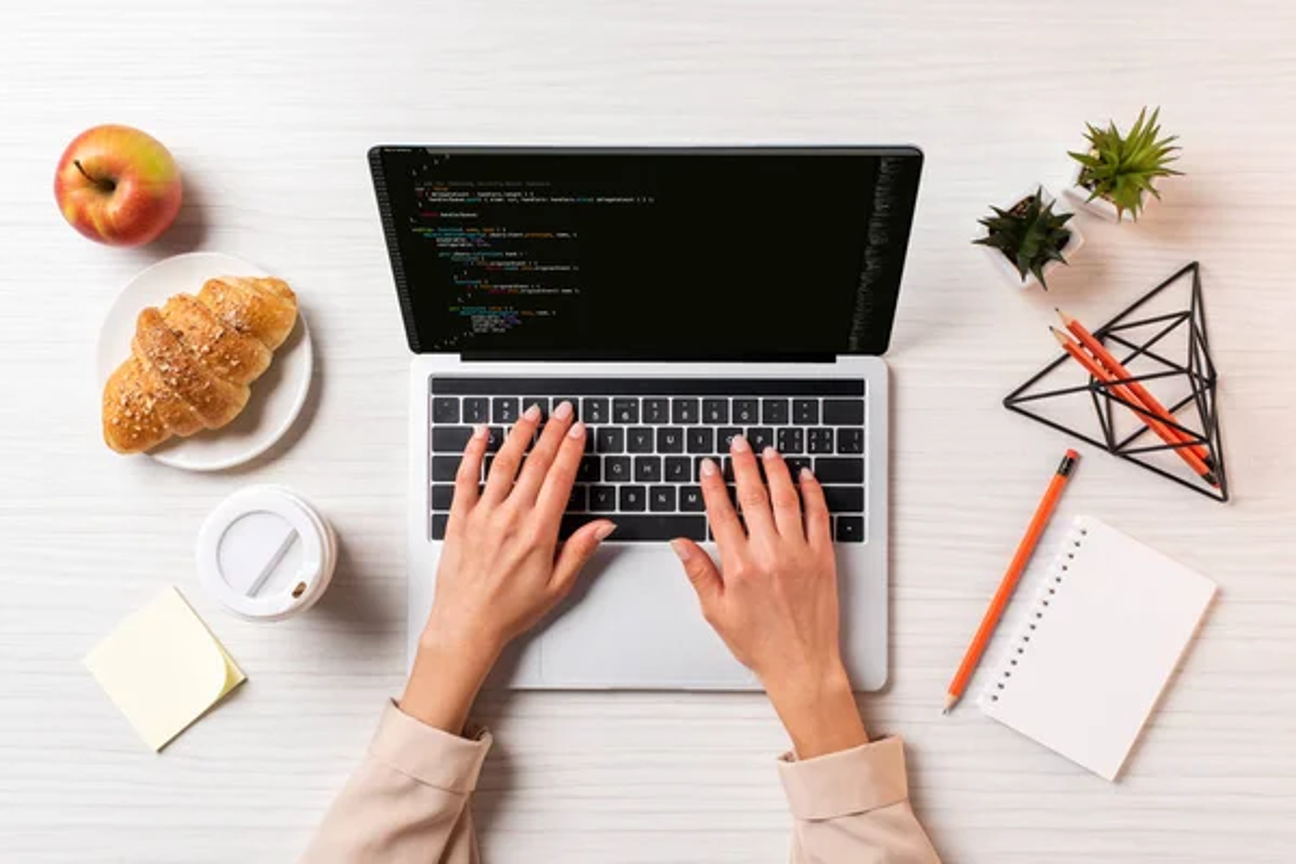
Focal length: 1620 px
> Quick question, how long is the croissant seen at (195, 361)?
It measures roughly 14.8 cm.
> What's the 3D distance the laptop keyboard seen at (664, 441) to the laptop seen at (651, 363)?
The distance is about 5.0 cm.
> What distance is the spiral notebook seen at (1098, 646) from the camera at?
About 102.4 cm.
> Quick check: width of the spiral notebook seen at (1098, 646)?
Probably around 9.7 cm.
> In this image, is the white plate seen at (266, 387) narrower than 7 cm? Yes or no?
No.
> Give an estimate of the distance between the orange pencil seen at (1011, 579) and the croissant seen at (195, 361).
roughly 52.9 cm
